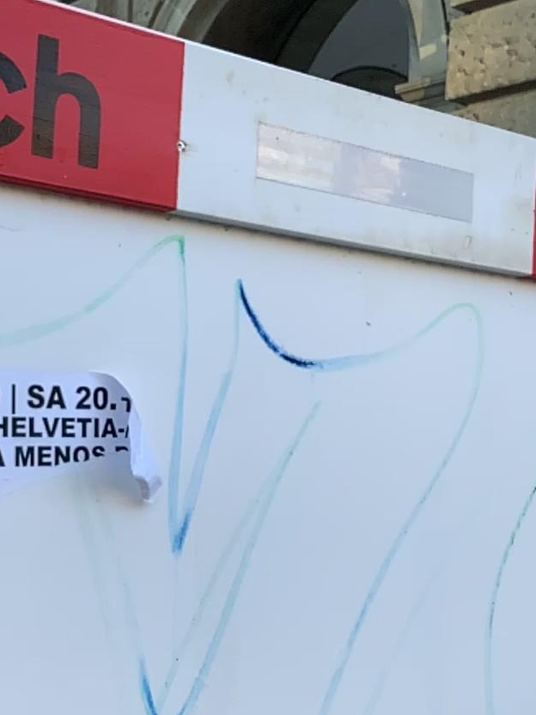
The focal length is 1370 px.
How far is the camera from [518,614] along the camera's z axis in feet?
5.12

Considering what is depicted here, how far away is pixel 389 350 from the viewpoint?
1.42 m

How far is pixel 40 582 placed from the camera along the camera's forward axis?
44.2 inches

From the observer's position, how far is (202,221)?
125cm

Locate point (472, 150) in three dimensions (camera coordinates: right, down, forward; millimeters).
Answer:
(212, -215, 1466)

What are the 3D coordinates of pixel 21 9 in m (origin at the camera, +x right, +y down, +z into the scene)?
(-0.20, -0.28, 1.09)

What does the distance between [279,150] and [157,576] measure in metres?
0.41

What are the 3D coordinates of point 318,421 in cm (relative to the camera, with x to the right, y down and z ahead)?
(5, 6, 134)

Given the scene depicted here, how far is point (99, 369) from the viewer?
1.17 meters

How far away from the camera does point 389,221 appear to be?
139cm

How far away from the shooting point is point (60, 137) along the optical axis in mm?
1128

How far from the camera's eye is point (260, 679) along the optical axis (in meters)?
1.29

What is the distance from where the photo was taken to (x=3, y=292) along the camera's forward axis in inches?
43.5
